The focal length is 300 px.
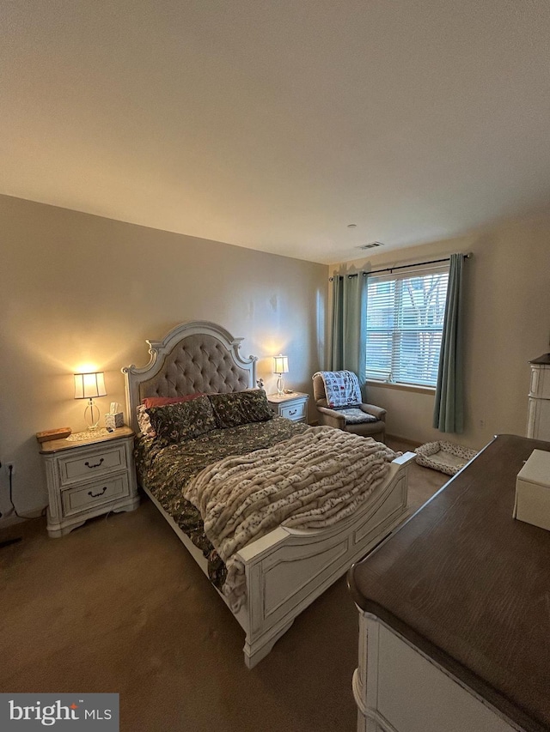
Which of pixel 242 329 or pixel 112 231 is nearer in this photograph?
pixel 112 231

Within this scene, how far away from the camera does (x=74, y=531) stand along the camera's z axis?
2.30 metres

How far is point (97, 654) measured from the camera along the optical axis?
55.9 inches

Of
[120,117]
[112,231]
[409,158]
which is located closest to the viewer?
[120,117]

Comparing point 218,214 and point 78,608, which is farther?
point 218,214

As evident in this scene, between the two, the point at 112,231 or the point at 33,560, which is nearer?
the point at 33,560

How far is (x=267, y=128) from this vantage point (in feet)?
5.19

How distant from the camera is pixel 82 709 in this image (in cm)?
122

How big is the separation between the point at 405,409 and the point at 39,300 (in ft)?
13.5

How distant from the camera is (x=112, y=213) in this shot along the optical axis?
264cm

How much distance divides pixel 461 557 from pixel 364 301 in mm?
3862

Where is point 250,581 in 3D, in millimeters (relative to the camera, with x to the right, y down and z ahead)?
(-106, 934, 1299)

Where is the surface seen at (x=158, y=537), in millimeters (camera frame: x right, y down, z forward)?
(-870, 1285, 2242)

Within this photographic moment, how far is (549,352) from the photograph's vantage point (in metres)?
2.89

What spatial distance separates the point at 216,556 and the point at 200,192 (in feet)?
7.82

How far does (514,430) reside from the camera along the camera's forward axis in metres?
3.14

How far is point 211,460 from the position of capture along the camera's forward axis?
209cm

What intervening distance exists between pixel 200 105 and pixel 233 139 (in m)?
0.26

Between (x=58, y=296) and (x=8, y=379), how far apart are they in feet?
2.47

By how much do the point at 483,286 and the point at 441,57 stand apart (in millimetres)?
2630

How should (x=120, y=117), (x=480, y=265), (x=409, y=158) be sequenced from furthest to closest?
(x=480, y=265) > (x=409, y=158) > (x=120, y=117)

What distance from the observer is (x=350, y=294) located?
4348 millimetres

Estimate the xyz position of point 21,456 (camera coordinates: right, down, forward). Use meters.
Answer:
(-2.03, 0.73, 2.39)
